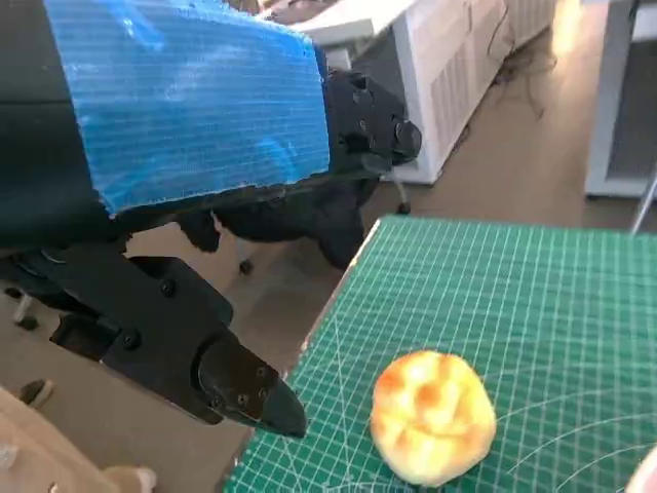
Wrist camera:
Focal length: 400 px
Between the round bread seen at 431,416 and the mat seen at 513,298, how far is it, in metres?
0.149 meters
Depth-wise, which is further back, the round bread seen at 431,416 or point 346,285?
Point 346,285
How much further away from here is the mat seen at 513,298 than point 442,449, in metres?
0.108 meters
Which is nearer in depth, point 441,55 or point 564,96?
Point 441,55
Please compute the straight-line distance between point 63,379 and point 346,285. I need it in metres.
1.550 meters
What's the z-distance of point 63,379 from the camera, in metres?
1.488 meters
What depth does the camera see point 340,425 at, in metres?
0.289 meters
Looking at this photo, what's the depth of point 371,279, in metres?
0.395 meters
